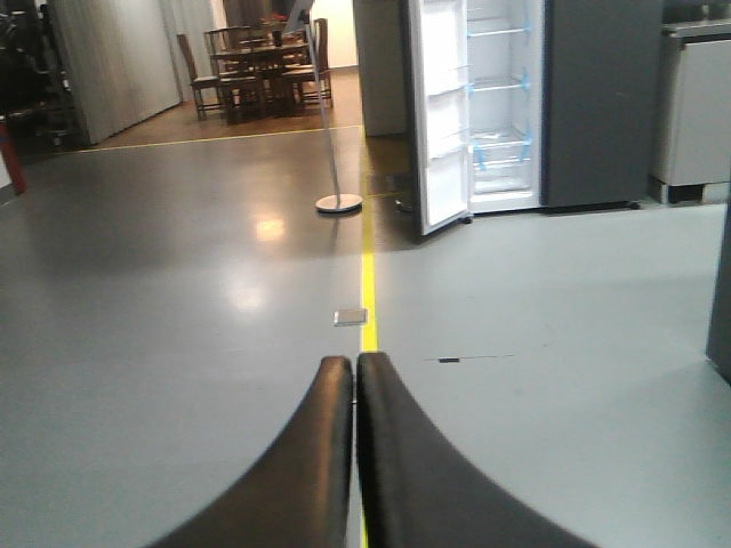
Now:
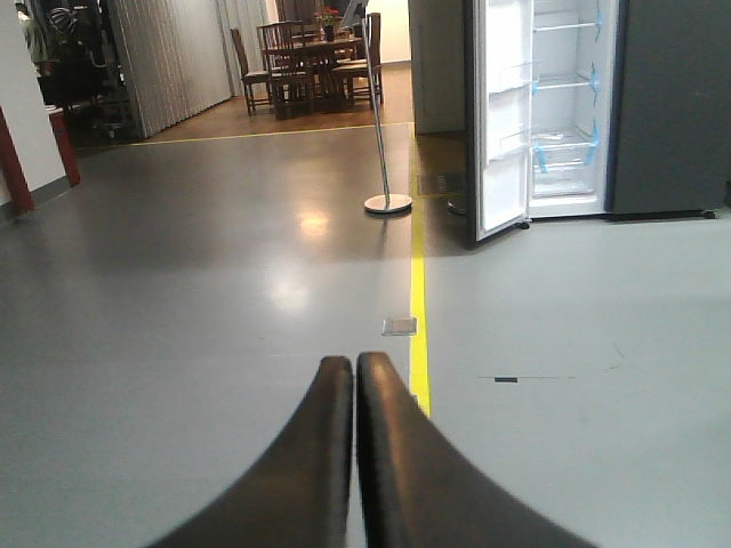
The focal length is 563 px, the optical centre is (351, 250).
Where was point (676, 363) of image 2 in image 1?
[601, 337]
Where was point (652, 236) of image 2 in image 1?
[582, 226]
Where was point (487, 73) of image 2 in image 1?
[424, 76]
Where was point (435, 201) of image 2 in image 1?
[384, 200]
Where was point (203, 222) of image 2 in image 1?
[156, 226]
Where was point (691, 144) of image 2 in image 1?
[614, 140]
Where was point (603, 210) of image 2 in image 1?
[539, 204]
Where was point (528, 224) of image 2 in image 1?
[470, 219]
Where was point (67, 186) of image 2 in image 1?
[13, 195]
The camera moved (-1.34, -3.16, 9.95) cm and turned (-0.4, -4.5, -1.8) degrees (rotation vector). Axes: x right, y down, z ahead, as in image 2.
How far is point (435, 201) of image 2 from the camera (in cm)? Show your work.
Match in image 1: (384, 200)
Lens distortion: small
Corrected for the turn = (384, 200) rotated by (0.4, 4.5, 1.8) degrees = (430, 197)
Parallax in x = 430 - 435 = -5 px, too small to triangulate
Depth ≈ 313.2 cm
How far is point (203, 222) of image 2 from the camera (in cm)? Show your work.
Match in image 1: (156, 226)
Lens distortion: small
Corrected for the turn = (156, 226) rotated by (0.4, 4.5, 1.8) degrees = (205, 217)
Parallax in y = 217 - 222 = -5 px, too small to triangulate
Depth ≈ 324.4 cm
